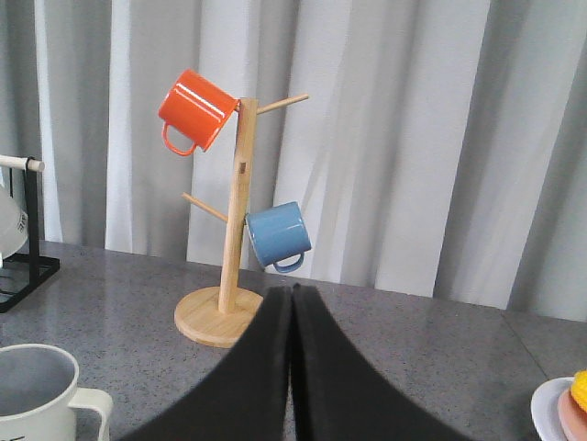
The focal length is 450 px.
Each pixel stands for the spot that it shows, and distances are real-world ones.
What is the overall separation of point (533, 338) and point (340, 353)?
682 mm

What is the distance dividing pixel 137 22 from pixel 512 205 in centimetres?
59.5

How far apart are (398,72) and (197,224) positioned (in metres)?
0.396

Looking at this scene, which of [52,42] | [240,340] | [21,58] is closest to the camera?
[240,340]

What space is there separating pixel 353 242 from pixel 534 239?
0.285 meters

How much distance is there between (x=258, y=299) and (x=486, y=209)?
0.366 meters

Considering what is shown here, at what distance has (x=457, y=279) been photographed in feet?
2.404

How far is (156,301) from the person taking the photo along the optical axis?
0.611 m

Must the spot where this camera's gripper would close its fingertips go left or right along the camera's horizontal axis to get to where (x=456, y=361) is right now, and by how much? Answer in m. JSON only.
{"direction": "right", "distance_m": 0.203}

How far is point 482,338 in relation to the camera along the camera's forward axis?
635 millimetres

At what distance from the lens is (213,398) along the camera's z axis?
66 mm

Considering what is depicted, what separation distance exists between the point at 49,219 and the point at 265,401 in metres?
0.782

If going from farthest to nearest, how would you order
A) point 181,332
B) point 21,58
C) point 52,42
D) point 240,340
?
point 21,58, point 52,42, point 181,332, point 240,340

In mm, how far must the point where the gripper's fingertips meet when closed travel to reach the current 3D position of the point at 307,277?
626

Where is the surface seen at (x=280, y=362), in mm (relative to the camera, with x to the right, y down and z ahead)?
(-3, 26, 79)

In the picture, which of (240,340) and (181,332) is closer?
(240,340)

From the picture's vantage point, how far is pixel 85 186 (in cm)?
73.8

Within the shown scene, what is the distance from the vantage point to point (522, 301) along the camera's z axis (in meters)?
0.747

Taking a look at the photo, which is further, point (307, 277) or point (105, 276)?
point (307, 277)

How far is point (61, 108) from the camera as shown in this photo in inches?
27.09

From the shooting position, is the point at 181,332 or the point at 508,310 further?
the point at 508,310

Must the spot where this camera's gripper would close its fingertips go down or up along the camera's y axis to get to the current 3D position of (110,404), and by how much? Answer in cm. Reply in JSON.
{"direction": "down", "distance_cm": 11.1}

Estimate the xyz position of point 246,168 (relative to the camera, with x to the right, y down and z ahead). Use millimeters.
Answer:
(-60, -51, 536)

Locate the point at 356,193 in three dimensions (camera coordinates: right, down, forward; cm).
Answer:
(9.2, -2.8, 69.6)

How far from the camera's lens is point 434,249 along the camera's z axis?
2.305 feet

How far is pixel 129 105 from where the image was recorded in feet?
2.176

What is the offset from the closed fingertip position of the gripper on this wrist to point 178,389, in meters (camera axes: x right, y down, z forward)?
(-0.123, 0.152, 0.350)
